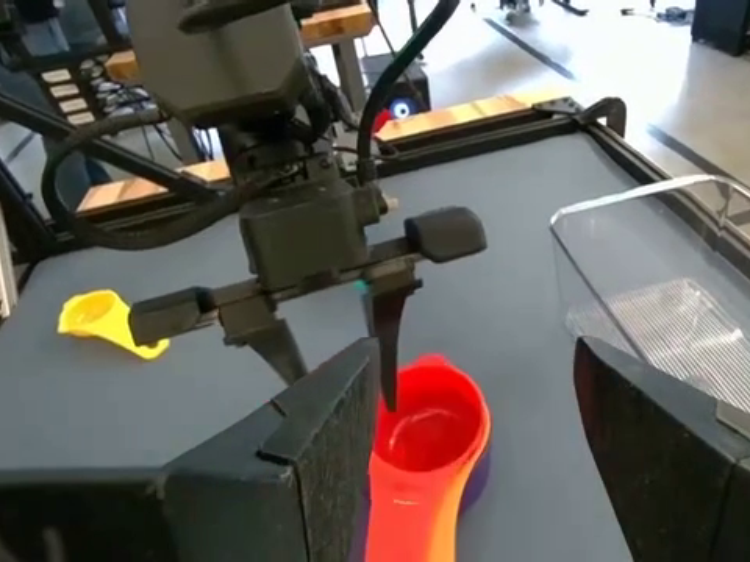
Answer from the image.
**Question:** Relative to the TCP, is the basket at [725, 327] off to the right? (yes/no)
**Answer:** Yes

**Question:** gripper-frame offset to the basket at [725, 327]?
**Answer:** Right 21.7 cm, down 12.1 cm, forward 28.0 cm

